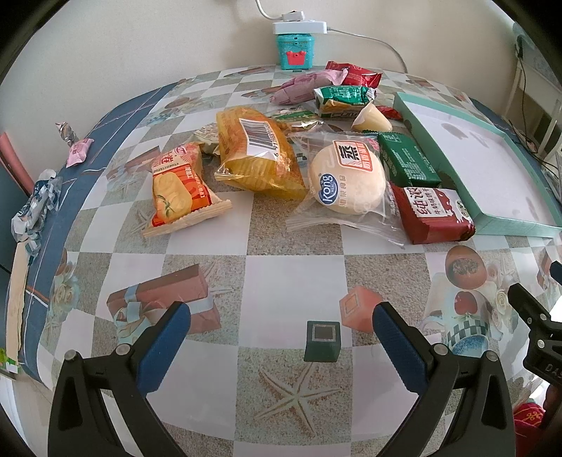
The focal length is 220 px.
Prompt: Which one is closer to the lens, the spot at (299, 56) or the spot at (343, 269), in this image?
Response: the spot at (343, 269)

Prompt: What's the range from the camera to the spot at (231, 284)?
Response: 13cm

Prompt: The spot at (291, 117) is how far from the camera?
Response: 19cm

